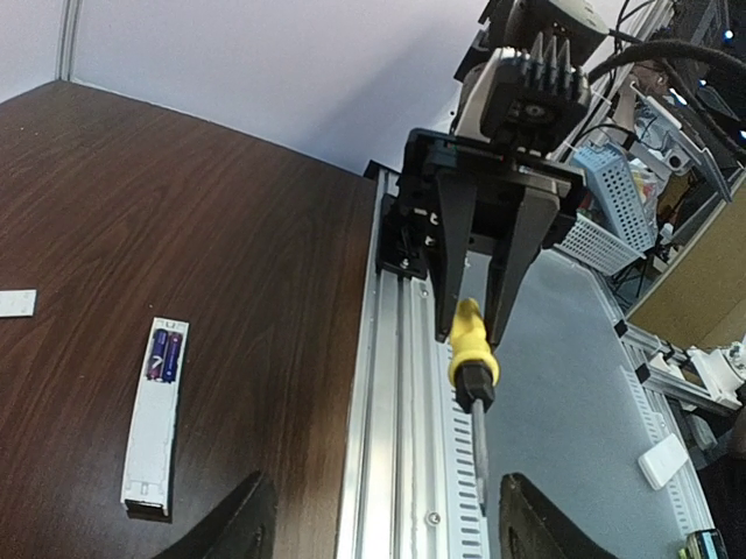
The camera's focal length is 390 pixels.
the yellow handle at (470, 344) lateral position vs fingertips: right by 3 cm
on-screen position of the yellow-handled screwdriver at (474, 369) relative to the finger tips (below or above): above
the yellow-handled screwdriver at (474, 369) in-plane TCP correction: right by 3 cm / up by 1 cm
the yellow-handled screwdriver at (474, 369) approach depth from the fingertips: 5 cm
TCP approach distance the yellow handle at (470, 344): 7 cm
